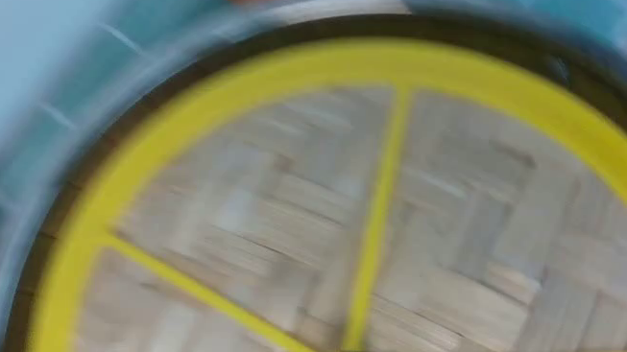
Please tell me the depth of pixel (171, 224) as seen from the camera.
~0.272 m
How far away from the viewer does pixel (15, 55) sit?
~0.357 m
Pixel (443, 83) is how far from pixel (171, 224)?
~0.095 m
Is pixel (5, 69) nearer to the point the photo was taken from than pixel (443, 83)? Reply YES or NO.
NO
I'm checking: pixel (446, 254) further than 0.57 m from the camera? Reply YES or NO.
NO
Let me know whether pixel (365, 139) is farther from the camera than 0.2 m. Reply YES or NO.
YES
